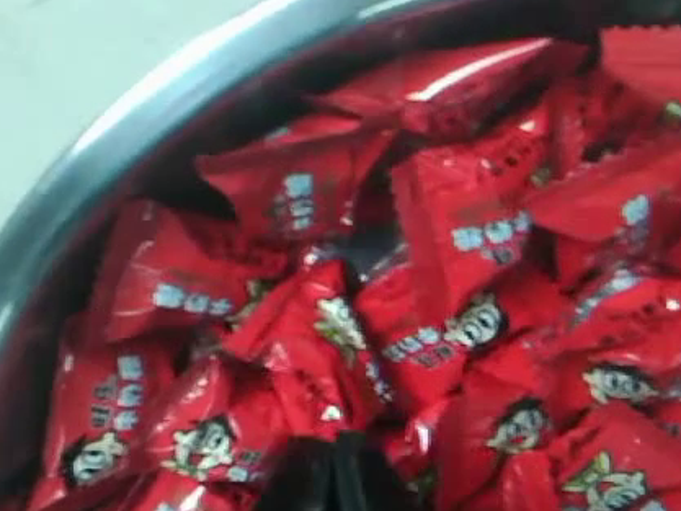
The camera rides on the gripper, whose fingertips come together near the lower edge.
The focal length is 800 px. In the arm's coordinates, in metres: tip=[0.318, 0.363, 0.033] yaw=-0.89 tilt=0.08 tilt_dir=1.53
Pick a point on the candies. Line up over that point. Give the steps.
Candies: pixel (552, 247)
Spot straight below the gripper: (337, 437)
Offset right in the picture ≈ 0.035 m
Offset up in the picture ≈ 0.031 m
Picture right, in the arm's axes = (cos(yaw), sin(yaw)) = (cos(-0.89), sin(-0.89)) = (0.629, -0.777)
Picture up, in the arm's axes = (-sin(yaw), cos(yaw)) = (0.777, 0.629)
Move = offset right * picture right + offset up * picture up = 0.035 * (0.629, -0.777) + 0.031 * (0.777, 0.629) = (0.046, -0.008) m
Goal = tip + move = (0.318, 0.363) + (0.046, -0.008) = (0.364, 0.355) m
Distance to move = sqrt(0.046^2 + (-0.008)^2) = 0.047 m
Lined up before the move (within 0.02 m)? 0.047 >= 0.02, so no
